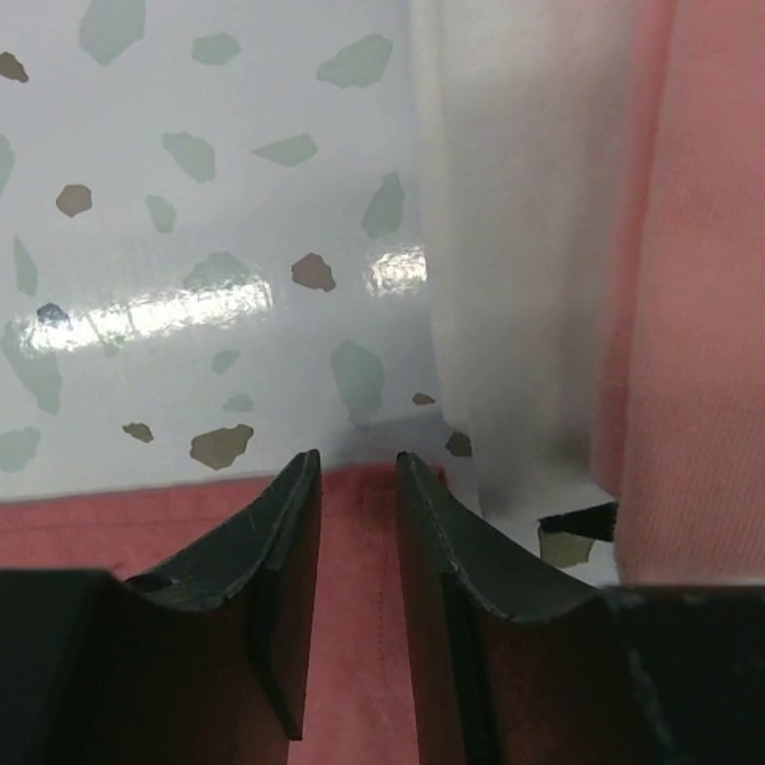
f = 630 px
Straight-line range from the fingertips to the red fabric @ (360, 721): 7.9 cm.
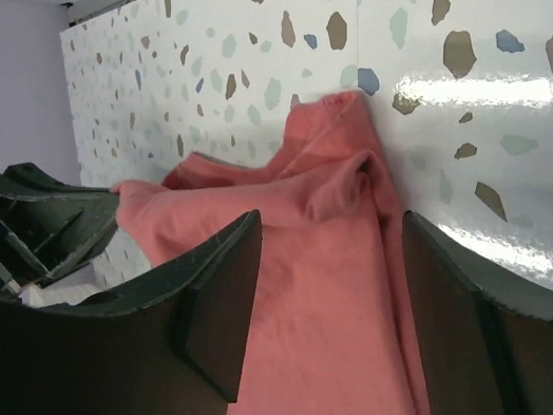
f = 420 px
Straight-line range from the fingertips to the red fabric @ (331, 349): 10.7 cm.
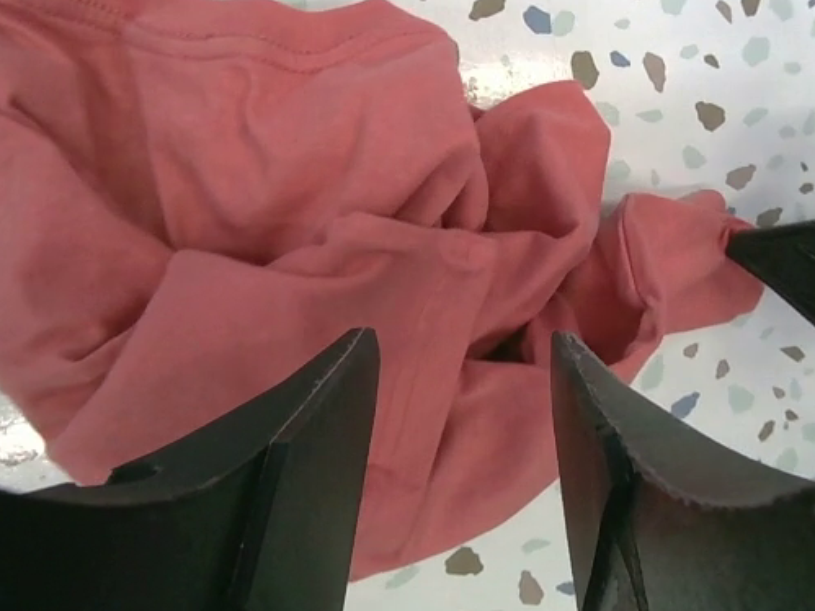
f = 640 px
Straight-line range from the fingertips to the cloth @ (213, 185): 12.1 cm.
